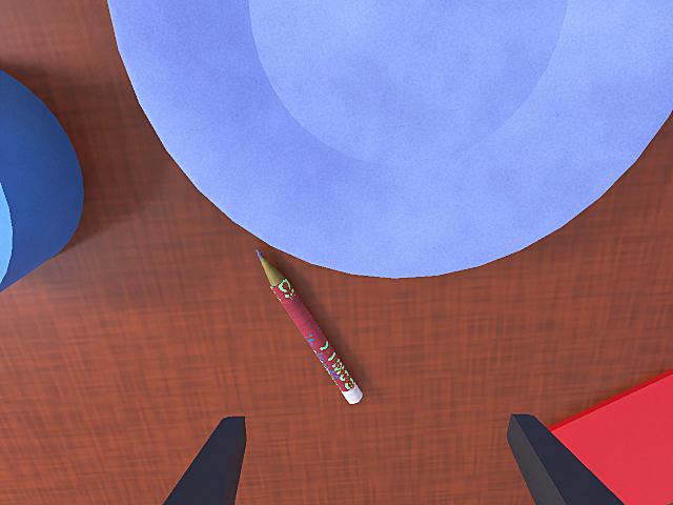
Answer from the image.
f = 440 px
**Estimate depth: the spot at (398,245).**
About 0.190 metres

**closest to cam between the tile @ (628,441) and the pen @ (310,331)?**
The pen

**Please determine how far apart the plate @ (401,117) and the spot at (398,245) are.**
About 0.053 metres

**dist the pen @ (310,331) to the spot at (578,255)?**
About 0.134 metres

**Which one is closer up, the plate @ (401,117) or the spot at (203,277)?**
The plate @ (401,117)

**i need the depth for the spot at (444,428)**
About 0.251 metres

